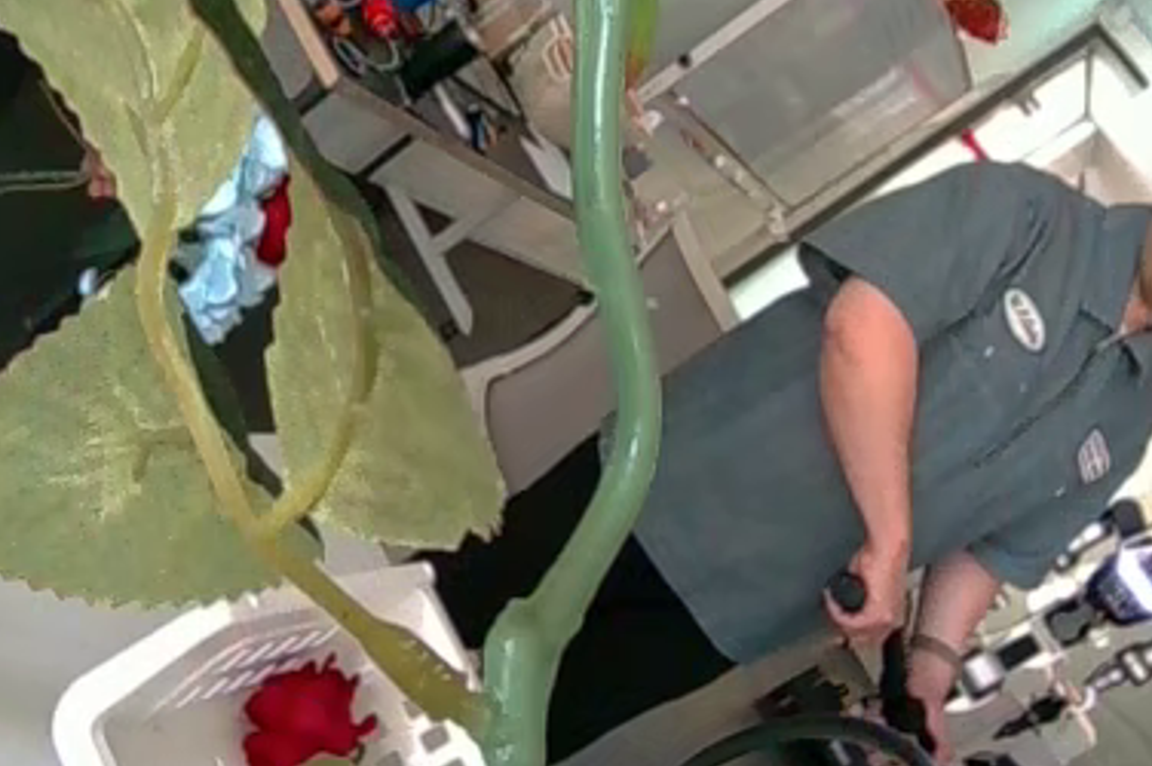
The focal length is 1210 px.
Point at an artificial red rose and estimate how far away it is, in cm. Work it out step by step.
Position in the image: (304, 712)
Edges: (245, 748), (353, 696)
Span in the image = sqrt((353 - 245)**2 + (748 - 696)**2) = 120 px
Real span ~ 7.2 cm
Distance from the camera = focal length * real span / span in the image = 1210 * 7.2 / 120 = 72.6 cm
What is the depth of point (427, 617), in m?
0.821
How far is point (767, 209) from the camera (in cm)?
518.6
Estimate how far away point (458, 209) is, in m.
3.970
